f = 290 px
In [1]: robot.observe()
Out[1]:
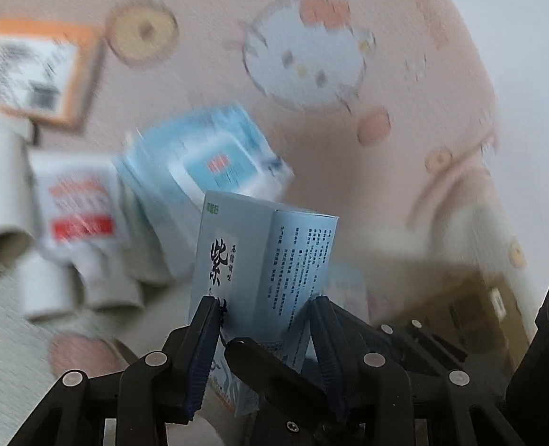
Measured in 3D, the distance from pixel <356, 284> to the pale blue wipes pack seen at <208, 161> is 22 cm.
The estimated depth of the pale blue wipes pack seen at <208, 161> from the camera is 24 cm.
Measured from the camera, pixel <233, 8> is 21 cm away.
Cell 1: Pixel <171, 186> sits 21 cm from the camera.
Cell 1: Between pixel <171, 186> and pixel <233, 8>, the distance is 17 cm.
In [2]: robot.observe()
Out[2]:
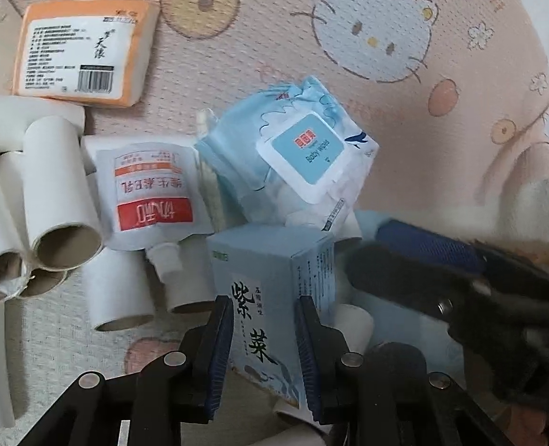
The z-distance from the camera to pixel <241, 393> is 17 cm.
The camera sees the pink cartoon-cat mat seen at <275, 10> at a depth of 20 cm.
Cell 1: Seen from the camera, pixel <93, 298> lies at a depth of 16 cm.
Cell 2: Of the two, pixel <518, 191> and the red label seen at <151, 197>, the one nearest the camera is the red label seen at <151, 197>.
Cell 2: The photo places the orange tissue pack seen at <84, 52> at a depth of 14 cm.
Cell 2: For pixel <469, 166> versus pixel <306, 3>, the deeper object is pixel <469, 166>.
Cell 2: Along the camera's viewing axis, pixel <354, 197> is 23 cm out.
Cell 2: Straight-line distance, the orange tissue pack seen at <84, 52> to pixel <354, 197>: 23 cm.
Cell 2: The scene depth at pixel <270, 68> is 23 cm.
